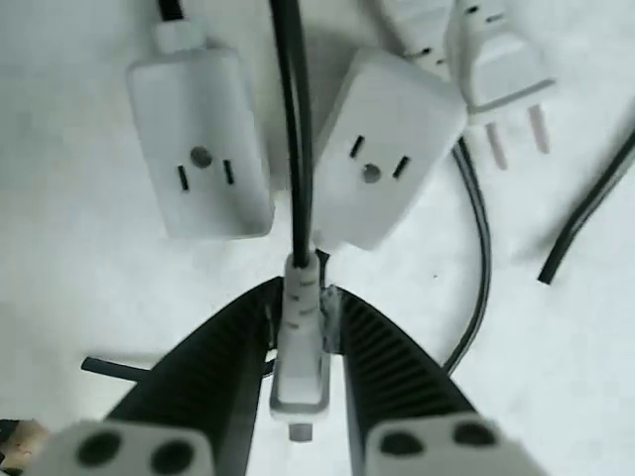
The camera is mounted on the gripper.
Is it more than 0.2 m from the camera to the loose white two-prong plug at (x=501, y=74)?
No.
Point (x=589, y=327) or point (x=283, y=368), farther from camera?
That would be point (x=589, y=327).
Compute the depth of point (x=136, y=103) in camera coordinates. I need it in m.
Depth: 0.111 m.
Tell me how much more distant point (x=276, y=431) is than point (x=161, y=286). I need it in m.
That's about 0.031 m.
